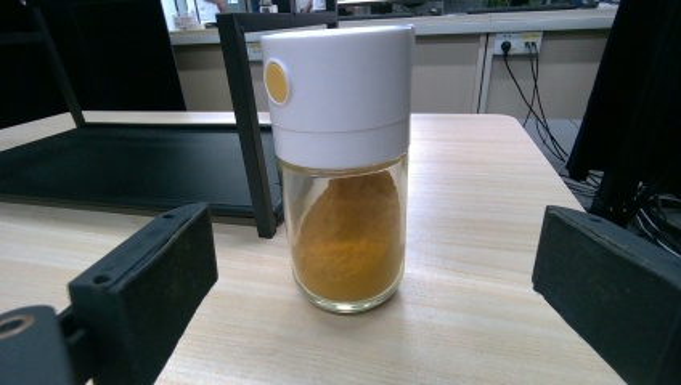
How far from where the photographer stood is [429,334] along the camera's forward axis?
0.557 ft

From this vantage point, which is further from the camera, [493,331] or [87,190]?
[87,190]

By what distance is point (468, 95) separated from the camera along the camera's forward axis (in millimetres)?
1464

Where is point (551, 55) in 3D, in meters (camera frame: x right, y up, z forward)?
(0.812, 0.533, 1.325)

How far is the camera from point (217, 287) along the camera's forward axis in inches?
8.08

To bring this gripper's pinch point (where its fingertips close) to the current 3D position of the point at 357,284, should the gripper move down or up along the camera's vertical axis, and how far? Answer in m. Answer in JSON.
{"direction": "down", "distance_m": 0.035}

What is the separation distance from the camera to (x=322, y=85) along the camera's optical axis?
126 mm

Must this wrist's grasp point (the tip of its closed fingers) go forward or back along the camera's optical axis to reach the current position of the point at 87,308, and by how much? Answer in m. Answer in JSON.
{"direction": "back", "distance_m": 0.054}

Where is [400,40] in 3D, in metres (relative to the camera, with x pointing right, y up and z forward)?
(0.022, 0.056, 0.126)

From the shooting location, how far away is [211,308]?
191 millimetres

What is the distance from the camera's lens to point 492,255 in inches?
8.81

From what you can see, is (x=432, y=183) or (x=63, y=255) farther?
(x=432, y=183)

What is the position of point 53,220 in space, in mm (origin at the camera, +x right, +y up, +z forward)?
(-233, -21, 282)

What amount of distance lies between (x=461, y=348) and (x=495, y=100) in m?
1.49

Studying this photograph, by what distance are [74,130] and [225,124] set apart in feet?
0.75

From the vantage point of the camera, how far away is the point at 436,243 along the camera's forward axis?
23.9 cm

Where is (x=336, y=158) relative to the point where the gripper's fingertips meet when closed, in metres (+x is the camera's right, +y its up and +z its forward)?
(-0.010, 0.023, 0.026)

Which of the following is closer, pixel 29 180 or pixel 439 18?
pixel 29 180

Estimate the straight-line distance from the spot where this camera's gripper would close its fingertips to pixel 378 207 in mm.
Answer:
41

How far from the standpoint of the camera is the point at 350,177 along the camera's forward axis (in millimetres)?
143

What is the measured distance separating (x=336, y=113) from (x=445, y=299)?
0.12 m

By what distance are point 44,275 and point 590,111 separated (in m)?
1.39

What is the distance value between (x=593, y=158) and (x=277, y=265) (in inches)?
51.96

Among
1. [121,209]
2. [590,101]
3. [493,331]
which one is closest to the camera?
[493,331]

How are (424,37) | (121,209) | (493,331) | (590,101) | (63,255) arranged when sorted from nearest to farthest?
1. (493,331)
2. (63,255)
3. (121,209)
4. (590,101)
5. (424,37)

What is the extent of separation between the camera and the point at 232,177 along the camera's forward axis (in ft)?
1.09
